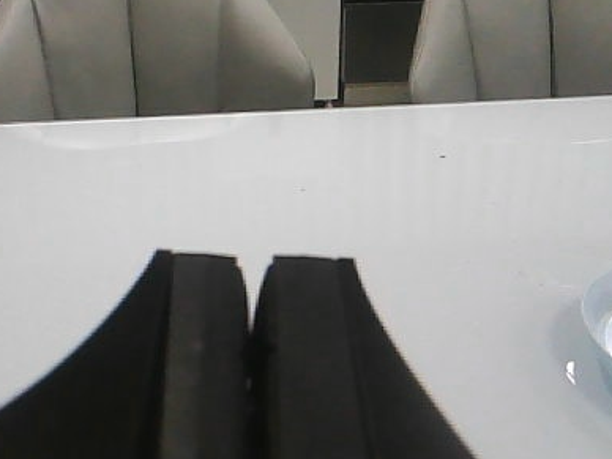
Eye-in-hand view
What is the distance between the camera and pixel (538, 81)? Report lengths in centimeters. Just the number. 115.5
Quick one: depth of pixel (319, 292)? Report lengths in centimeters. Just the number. 10.5
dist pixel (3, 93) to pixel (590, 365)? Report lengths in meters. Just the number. 0.843
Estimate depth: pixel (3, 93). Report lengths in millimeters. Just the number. 1025
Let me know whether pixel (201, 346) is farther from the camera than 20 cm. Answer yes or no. no
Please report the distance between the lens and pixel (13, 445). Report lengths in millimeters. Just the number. 72
